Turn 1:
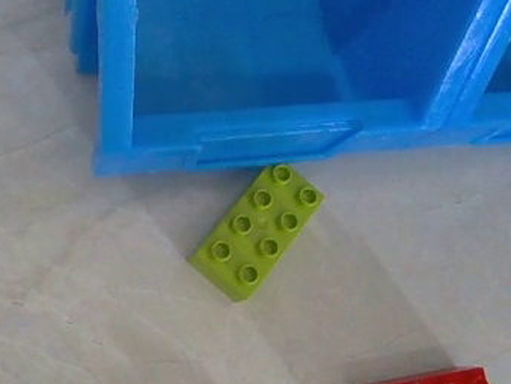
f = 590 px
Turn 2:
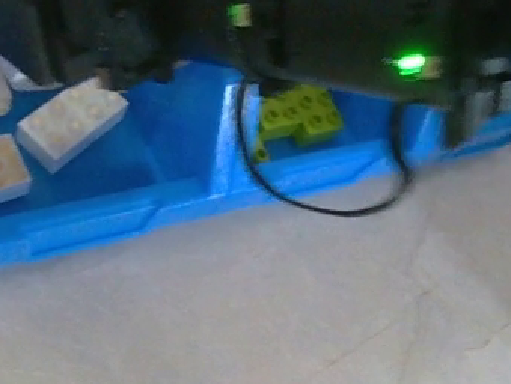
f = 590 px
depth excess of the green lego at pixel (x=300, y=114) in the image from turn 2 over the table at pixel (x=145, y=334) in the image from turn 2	0.094 m
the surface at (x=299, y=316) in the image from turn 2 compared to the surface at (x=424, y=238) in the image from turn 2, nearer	The surface at (x=299, y=316) in the image from turn 2
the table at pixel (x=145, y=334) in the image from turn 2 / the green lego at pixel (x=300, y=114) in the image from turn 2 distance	0.188 m
